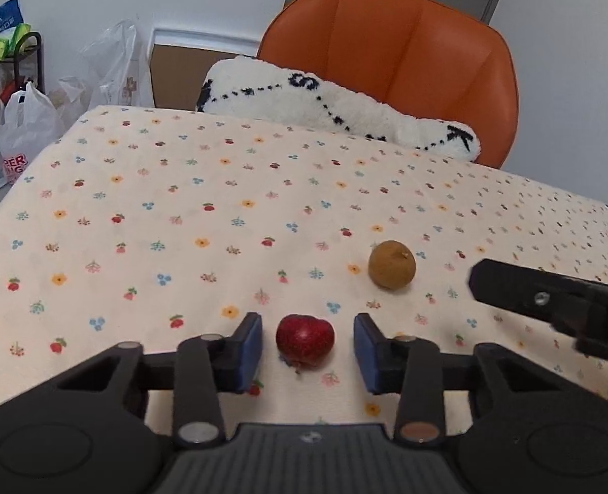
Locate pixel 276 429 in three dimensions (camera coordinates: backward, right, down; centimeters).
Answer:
(-6.2, -0.5, 3.3)

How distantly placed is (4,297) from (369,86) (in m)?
0.661

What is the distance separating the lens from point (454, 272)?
0.784ft

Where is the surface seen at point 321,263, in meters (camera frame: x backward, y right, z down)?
(-0.214, 0.010, 0.010)

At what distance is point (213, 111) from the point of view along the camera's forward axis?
1.824 feet

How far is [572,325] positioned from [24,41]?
164.1 cm

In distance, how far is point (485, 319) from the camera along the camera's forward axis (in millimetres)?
214

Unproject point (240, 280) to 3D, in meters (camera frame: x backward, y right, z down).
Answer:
(-0.189, -0.032, 0.017)

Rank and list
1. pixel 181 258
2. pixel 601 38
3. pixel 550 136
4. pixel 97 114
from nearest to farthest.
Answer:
1. pixel 181 258
2. pixel 97 114
3. pixel 601 38
4. pixel 550 136

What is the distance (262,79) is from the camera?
0.558 meters

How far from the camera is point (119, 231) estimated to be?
0.623 feet

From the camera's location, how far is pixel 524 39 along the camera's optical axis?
112.9cm

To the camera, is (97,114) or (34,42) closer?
(97,114)

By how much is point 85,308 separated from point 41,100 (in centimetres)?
116.3

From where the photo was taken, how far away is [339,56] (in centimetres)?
62.2

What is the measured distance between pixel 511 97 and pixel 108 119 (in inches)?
24.05

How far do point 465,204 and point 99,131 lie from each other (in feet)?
1.026

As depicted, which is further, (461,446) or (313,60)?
(313,60)

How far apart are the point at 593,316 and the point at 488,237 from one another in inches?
8.15

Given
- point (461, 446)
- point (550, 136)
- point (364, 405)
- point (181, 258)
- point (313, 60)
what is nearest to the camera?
point (461, 446)

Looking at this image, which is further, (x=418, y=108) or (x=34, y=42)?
(x=34, y=42)

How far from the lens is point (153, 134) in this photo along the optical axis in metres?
0.268

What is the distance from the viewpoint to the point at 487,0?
1257 millimetres
